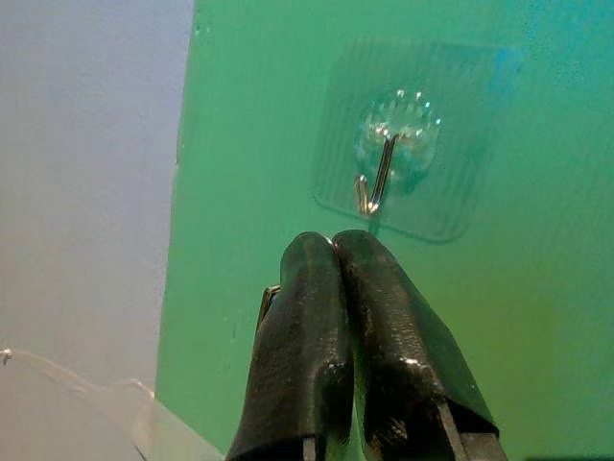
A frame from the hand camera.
depth of point <557, 124>
Reply in plain English.
10.5 cm from the camera.
I want to know how far point <581, 372> is from the camera. Reply in plain English.
Point <581, 372> sits about 11.0 cm away.
Depth to point <55, 157>, please. Reply in plain English.
24.1 cm or so.
